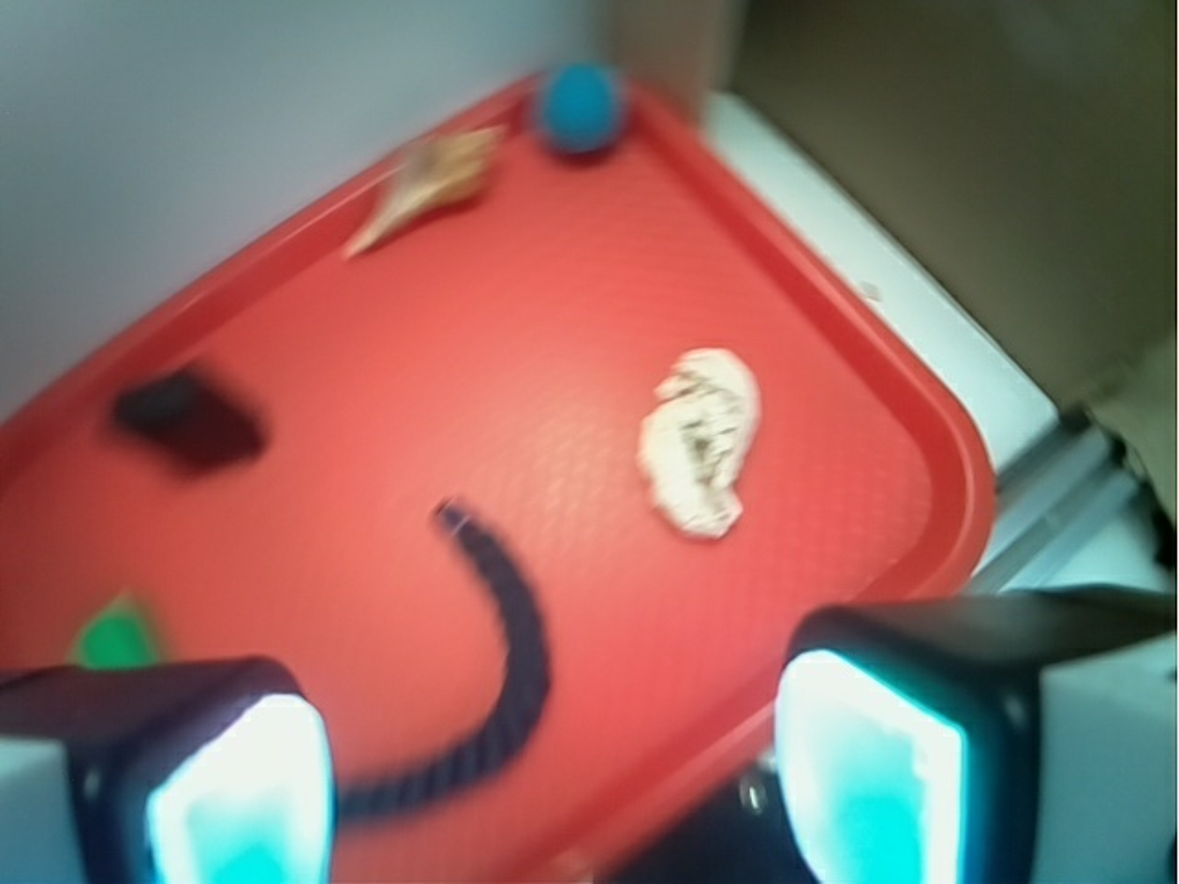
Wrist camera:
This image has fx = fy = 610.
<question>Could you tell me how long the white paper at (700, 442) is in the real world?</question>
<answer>That's around 3.1 in.</answer>
